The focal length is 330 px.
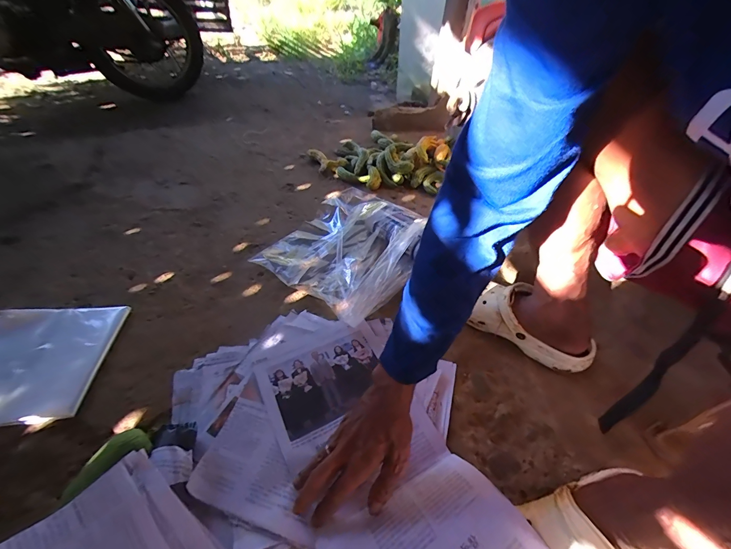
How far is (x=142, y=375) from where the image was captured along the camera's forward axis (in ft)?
1.740

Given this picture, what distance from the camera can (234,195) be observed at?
2.997ft

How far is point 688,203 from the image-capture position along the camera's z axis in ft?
1.057

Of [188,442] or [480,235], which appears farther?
[188,442]

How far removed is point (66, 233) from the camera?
0.817 m

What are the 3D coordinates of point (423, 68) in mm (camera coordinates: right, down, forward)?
(333, -1185, 1885)

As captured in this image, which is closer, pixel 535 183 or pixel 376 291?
pixel 535 183

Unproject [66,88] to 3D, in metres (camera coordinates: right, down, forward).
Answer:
(-1.748, -1.087, 1.915)

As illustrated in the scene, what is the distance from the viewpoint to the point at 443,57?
53.04 inches

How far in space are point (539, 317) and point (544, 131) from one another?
0.337 metres

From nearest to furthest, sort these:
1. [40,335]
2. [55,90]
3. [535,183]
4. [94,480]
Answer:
[535,183]
[94,480]
[40,335]
[55,90]

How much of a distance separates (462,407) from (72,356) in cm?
62.9

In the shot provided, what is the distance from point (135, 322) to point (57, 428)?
0.606 ft

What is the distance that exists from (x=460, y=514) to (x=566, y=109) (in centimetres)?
39.6

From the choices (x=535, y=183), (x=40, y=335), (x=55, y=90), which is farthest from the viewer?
(x=55, y=90)

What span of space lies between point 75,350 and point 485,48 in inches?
46.97

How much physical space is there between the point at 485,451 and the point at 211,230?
73.5 centimetres

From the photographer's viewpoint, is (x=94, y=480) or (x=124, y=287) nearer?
(x=94, y=480)

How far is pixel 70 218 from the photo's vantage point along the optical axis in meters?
0.845

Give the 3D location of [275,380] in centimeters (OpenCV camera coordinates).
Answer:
(-14.1, 16.6, 51.5)

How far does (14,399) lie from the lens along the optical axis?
19.19 inches

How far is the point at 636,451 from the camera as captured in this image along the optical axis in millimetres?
432

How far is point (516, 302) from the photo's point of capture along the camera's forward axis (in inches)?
21.00
